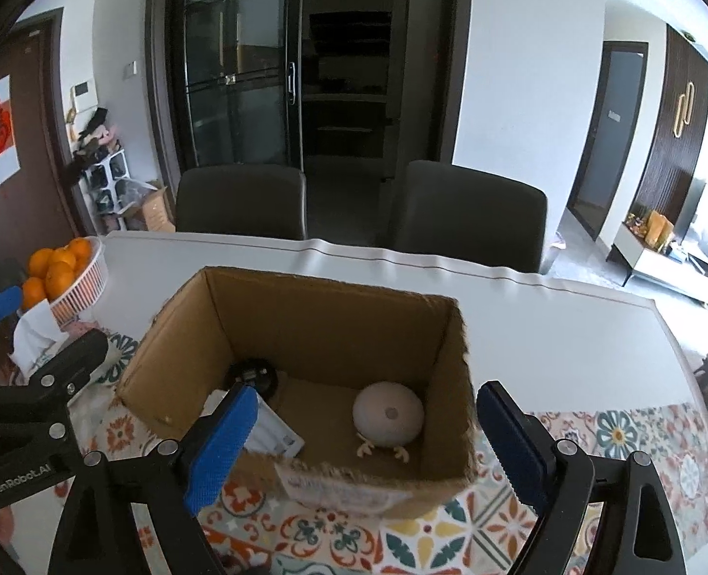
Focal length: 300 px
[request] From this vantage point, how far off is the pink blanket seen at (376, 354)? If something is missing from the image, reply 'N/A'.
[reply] N/A
